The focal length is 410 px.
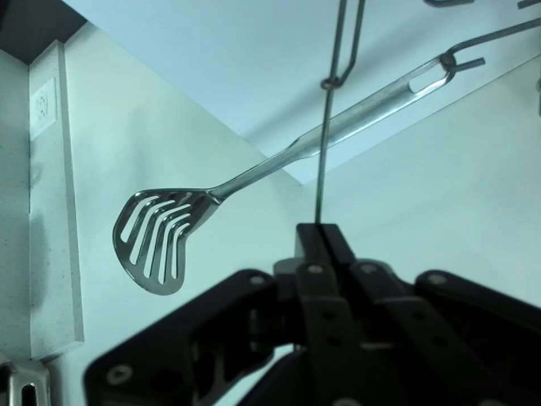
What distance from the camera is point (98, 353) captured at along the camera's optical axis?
57.9 centimetres

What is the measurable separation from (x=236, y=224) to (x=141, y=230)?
186 millimetres

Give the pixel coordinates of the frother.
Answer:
(326, 135)

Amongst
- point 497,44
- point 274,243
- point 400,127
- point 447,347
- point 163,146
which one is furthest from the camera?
point 163,146

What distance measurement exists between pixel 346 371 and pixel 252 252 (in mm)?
426

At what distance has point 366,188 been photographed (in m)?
0.449

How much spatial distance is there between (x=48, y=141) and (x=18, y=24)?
0.287 metres

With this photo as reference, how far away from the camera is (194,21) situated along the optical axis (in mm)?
259

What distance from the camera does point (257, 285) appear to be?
0.116 m

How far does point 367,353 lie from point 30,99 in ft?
3.300

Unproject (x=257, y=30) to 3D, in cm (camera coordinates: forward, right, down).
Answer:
(27.9, -0.9, -11.6)

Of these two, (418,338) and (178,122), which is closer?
(418,338)

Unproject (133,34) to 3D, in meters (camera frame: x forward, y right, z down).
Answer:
(0.256, -0.087, -0.107)

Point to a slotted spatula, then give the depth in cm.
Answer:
[269, 166], 31.7 cm

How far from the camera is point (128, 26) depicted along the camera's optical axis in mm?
250

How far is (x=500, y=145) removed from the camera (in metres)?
0.397

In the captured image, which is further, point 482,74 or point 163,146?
point 163,146

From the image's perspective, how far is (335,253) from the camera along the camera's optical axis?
0.142m

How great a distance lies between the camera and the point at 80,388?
76mm
